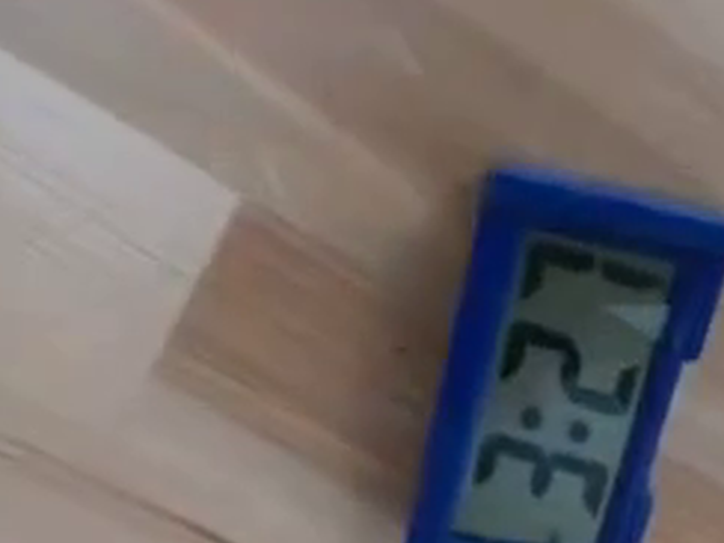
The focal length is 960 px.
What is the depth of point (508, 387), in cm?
14.5
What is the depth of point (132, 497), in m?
0.158
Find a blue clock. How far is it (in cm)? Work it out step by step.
Position in the image: (571, 425)
Edges: (444, 371), (667, 420)
Span in pixels = √((667 - 444)² + (420 - 371)²) = 228 px
Real span ≈ 3.5 cm
Depth = focal length · real span / span in pixels = 960 · 3.5 / 228 = 14.7 cm
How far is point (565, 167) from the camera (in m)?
0.141
